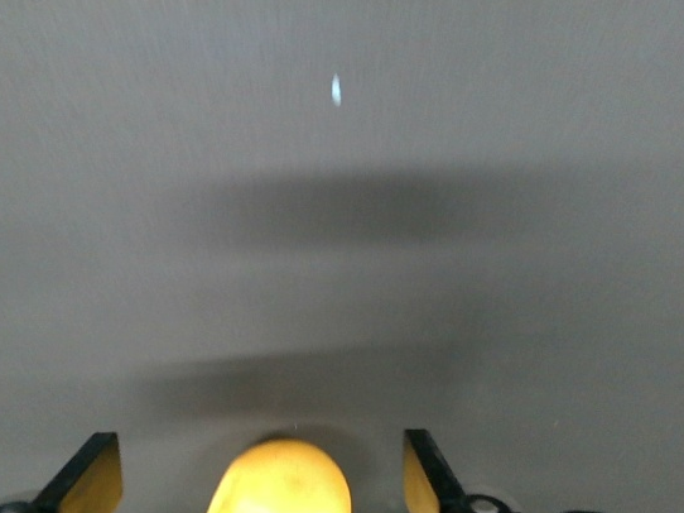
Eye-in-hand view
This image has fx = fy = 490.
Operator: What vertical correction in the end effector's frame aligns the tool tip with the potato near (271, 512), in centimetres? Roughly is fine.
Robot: Move 4 centimetres down.
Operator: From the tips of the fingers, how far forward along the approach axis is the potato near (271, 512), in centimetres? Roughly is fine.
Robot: Close to 4 centimetres.
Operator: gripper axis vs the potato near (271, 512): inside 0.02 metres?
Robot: No
